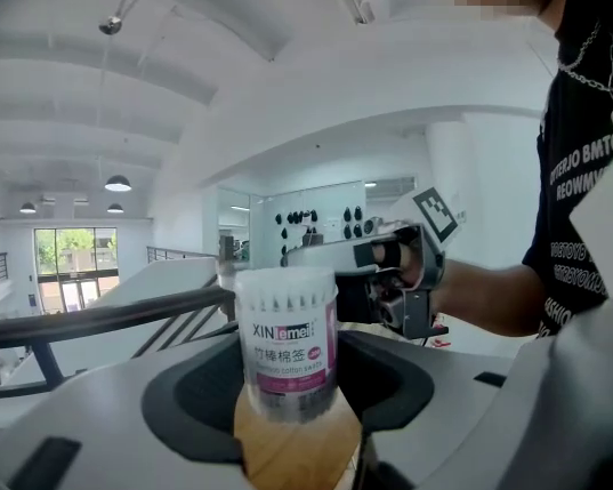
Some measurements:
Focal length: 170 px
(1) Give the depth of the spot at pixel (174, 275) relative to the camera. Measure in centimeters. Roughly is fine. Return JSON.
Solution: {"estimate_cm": 171}
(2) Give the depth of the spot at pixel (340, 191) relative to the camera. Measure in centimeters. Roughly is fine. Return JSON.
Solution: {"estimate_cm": 336}
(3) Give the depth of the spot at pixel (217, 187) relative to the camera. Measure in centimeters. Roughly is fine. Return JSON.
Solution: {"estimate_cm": 316}
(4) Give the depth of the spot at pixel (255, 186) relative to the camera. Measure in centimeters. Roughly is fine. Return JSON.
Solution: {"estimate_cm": 403}
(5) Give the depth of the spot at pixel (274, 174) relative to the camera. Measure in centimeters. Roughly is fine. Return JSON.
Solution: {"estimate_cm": 410}
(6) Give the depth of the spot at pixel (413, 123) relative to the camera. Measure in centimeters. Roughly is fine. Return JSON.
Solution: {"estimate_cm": 114}
